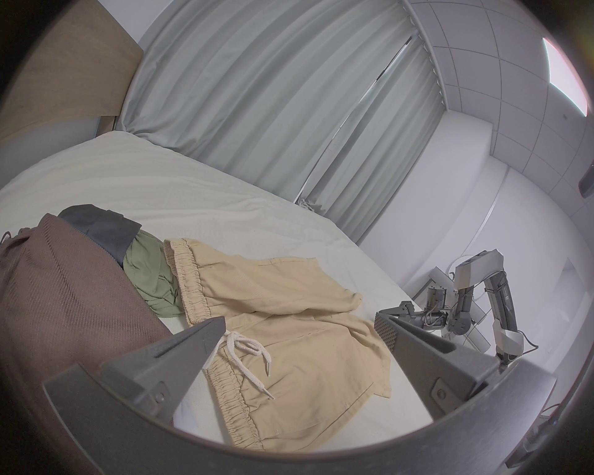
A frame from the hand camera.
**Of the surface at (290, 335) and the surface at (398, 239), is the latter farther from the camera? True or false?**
True

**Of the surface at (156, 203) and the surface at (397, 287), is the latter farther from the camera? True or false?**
True

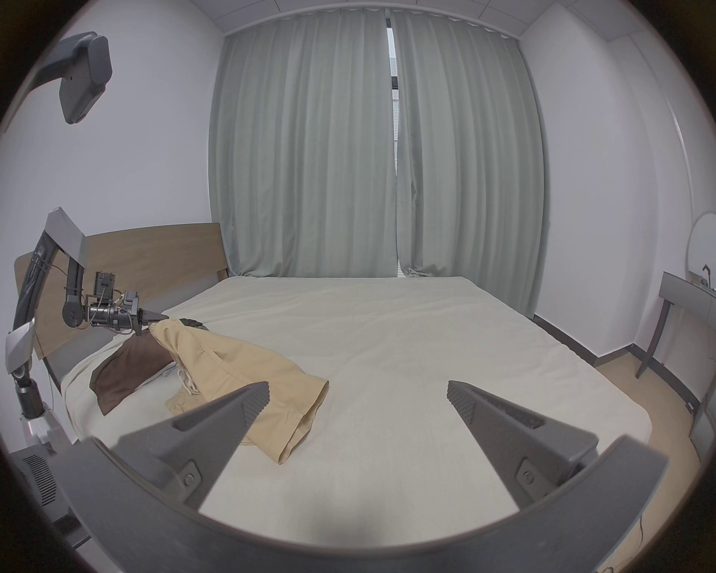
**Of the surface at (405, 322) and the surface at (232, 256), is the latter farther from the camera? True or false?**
True

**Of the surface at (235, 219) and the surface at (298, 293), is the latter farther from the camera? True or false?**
False

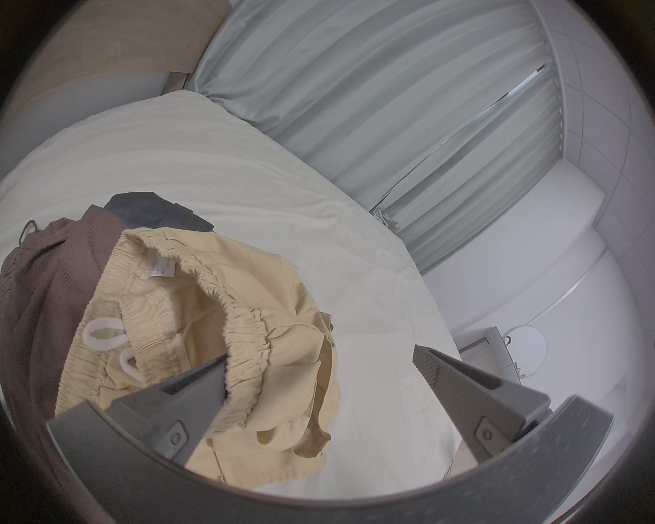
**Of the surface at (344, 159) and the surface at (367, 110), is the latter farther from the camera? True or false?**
False

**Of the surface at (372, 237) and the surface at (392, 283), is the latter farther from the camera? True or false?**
False

